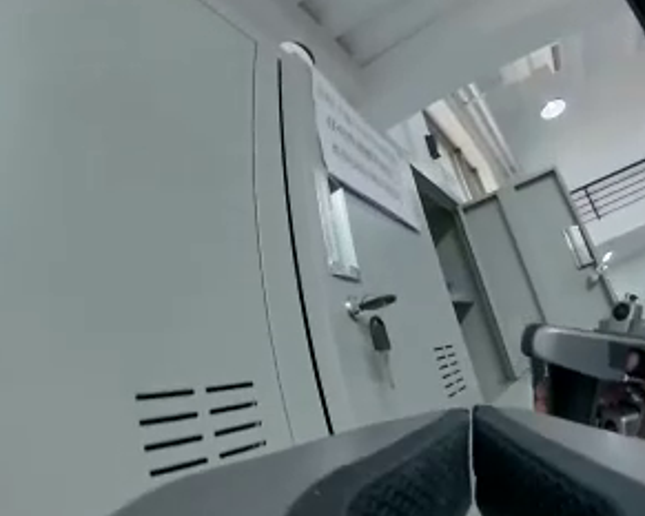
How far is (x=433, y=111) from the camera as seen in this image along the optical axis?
4311 millimetres

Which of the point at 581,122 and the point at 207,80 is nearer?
the point at 207,80

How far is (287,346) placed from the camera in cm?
22.7

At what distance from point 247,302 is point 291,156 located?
148mm

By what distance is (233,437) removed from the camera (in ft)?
0.57

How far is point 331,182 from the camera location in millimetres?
320

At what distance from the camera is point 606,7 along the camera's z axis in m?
0.87

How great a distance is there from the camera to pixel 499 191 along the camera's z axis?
69.1 centimetres

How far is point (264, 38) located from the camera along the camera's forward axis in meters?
0.35

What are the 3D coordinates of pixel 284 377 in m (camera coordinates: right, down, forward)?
(-0.026, 0.074, 0.215)

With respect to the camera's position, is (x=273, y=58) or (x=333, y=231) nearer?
(x=333, y=231)

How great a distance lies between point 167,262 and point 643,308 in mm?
351

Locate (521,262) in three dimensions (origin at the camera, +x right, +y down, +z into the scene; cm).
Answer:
(42.2, 1.1, 63.4)

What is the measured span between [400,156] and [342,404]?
1.367 feet

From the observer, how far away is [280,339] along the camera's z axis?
22.6 centimetres

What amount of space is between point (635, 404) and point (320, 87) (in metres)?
0.45

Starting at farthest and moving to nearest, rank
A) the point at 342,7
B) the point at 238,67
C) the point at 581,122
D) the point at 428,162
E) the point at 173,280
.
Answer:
the point at 581,122 > the point at 428,162 > the point at 342,7 > the point at 238,67 > the point at 173,280

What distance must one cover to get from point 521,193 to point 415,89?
3.240 feet

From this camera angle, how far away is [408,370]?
0.988 feet

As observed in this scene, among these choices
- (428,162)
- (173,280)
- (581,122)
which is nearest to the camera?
(173,280)

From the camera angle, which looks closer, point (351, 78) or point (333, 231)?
point (333, 231)

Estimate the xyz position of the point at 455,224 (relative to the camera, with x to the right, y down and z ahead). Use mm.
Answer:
(308, -81, 751)

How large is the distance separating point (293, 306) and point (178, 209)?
9.7 cm
